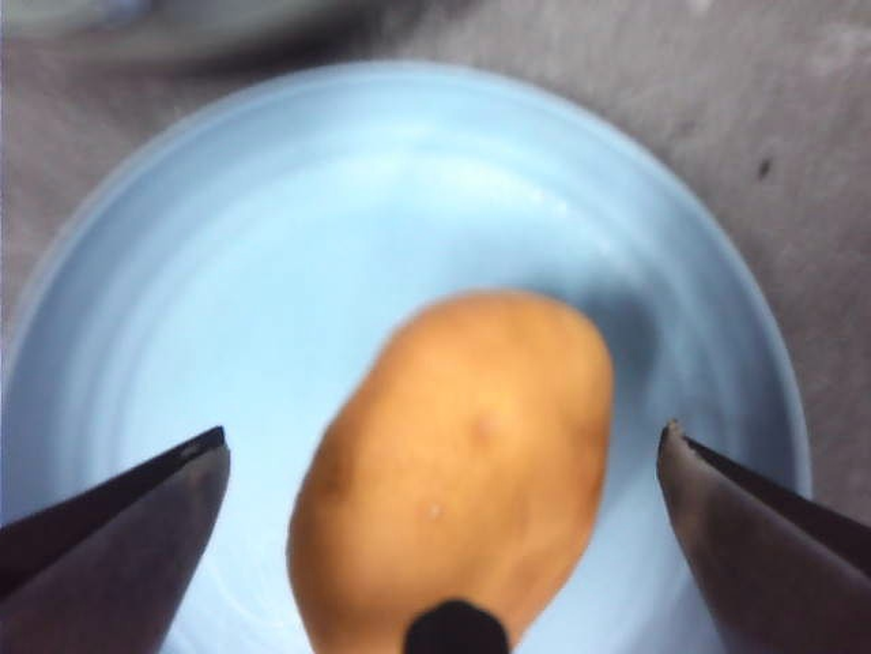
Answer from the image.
(1) Tell me the horizontal and vertical moves to align the end effector with the plate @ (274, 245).
A. 50 millimetres right / 29 millimetres up
B. 50 millimetres right / 29 millimetres down
C. 50 millimetres left / 29 millimetres down
D. 50 millimetres left / 29 millimetres up
Solution: D
(2) Where does the potato sit laterally compared with the fingertips in mm? A rough figure will do.
Solution: 3 millimetres right.
(3) How far forward, along the gripper's axis, is the plate from the tips of the jaws?
A. 91 millimetres
B. 59 millimetres
Solution: B
